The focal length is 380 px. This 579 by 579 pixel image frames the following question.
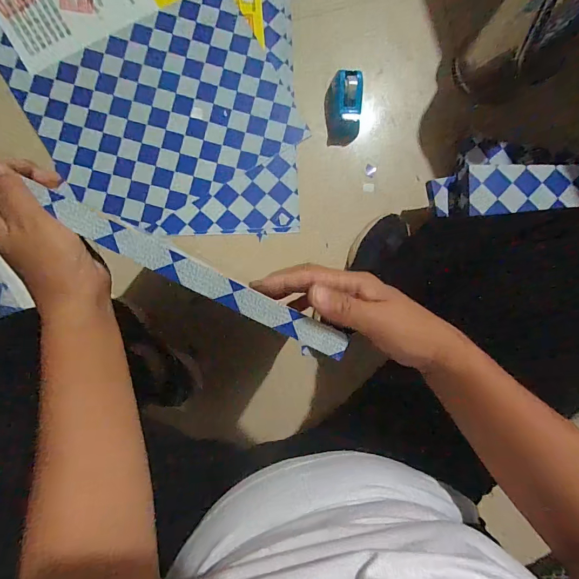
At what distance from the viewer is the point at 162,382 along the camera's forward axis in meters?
0.637

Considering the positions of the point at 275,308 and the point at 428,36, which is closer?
the point at 275,308

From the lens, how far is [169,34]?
730 millimetres

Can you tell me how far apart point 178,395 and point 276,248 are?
12.72 inches

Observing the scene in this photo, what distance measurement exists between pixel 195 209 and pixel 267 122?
222 millimetres

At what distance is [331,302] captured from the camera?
279 millimetres

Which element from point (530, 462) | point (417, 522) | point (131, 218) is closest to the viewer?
point (417, 522)

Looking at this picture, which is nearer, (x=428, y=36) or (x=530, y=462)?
(x=530, y=462)

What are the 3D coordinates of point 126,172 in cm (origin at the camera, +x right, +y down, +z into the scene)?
(-31.1, -22.3, 71.8)

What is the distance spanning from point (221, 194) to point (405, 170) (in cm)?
37.3

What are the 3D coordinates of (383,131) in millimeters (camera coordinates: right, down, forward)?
(189, -319, 762)

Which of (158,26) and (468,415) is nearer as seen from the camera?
(468,415)

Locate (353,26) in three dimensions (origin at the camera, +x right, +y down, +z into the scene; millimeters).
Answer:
(131, -541, 774)

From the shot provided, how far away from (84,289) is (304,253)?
1.636 feet

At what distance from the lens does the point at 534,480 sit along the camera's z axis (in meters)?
0.299

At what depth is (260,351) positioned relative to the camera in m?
0.733

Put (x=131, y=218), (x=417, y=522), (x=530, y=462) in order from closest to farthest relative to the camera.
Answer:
(x=417, y=522) < (x=530, y=462) < (x=131, y=218)

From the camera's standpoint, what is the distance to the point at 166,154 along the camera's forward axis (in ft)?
2.371

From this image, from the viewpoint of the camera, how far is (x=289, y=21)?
2.469ft

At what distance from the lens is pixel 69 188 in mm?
706

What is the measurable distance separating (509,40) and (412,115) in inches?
7.79

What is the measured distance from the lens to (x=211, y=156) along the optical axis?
2.395 ft

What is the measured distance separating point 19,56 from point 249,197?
49.7 centimetres
